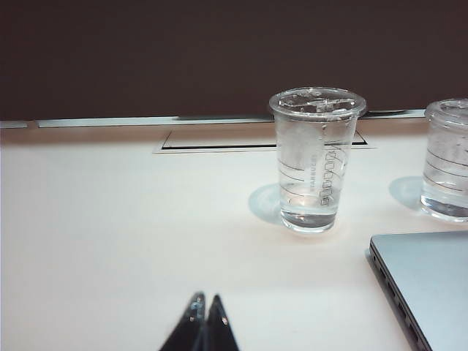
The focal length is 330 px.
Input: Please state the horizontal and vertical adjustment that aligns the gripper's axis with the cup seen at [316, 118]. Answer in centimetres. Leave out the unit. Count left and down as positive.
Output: [-7.6, 2.2]
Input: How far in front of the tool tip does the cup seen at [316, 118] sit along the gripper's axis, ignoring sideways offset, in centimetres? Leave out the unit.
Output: 22.7
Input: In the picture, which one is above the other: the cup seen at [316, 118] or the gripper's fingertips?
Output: the cup seen at [316, 118]
